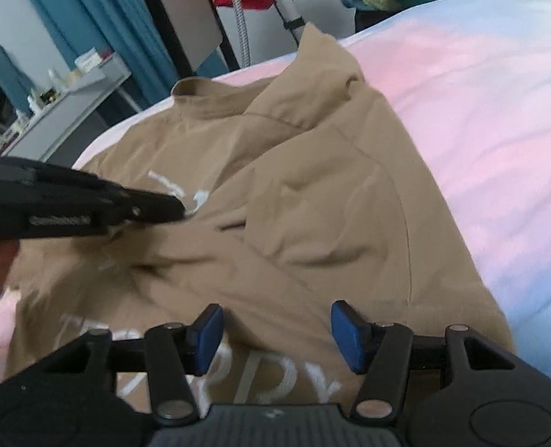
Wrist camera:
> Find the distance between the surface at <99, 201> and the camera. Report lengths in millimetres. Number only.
179
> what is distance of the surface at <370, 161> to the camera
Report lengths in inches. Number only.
8.3
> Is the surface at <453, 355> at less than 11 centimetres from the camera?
Yes.
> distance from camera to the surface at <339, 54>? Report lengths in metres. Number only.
0.266
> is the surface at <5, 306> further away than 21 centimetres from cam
Yes.
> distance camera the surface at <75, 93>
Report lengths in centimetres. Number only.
136.0
